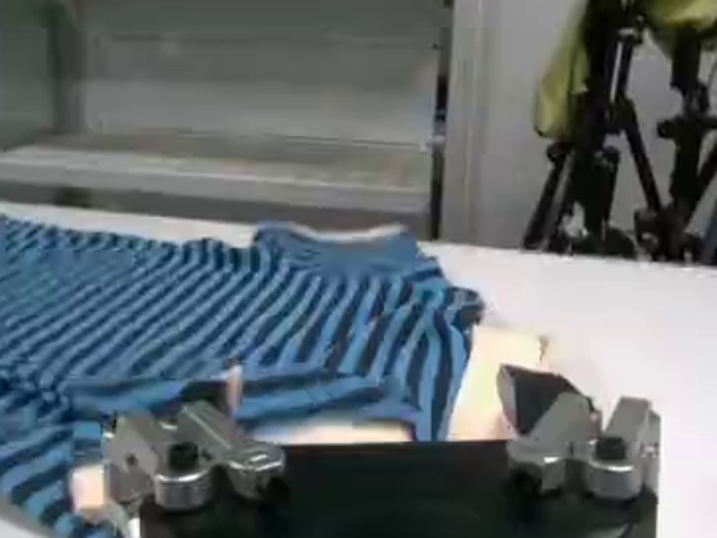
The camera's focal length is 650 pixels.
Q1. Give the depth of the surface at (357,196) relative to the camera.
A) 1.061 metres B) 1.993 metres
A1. A

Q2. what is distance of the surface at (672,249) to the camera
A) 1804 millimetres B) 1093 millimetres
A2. B

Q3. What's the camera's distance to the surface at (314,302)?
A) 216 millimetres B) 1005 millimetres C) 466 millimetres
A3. C

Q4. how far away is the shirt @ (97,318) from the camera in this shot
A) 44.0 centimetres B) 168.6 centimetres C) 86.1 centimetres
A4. A

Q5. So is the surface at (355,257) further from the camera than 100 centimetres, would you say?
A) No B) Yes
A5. A

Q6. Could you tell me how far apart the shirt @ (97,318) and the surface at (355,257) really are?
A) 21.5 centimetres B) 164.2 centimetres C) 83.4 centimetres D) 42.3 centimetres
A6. A

